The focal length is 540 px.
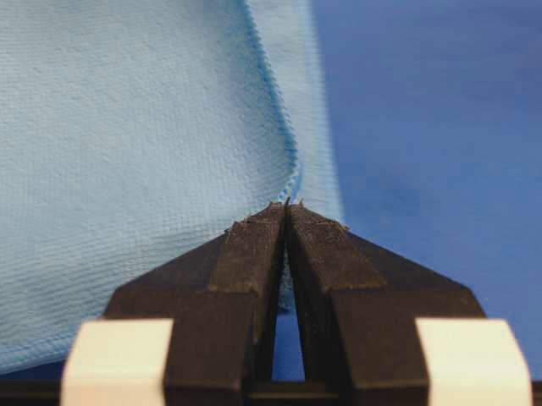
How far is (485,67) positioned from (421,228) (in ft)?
0.25

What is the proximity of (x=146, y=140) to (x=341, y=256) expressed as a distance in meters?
0.11

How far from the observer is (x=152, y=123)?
195 mm

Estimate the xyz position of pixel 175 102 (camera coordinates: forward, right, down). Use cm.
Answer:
(19.7, -3.1, -3.5)

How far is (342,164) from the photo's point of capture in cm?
20.1

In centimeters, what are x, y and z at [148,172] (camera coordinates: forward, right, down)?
(18.9, -4.0, -0.9)

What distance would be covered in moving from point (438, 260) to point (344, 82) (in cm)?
7.8

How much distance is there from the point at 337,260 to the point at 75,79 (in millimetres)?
143

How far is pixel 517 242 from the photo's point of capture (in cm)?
19.0

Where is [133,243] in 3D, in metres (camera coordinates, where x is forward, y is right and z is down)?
(0.180, -0.043, 0.015)

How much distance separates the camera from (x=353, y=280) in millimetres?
90

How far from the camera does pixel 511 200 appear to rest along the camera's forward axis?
196 millimetres

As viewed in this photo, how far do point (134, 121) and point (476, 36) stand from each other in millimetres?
142

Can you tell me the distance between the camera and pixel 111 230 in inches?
7.18

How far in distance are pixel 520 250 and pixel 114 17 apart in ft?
0.57

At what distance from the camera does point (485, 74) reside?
0.21 metres

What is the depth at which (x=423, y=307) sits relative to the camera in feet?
0.25

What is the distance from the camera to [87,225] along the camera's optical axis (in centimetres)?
18.4
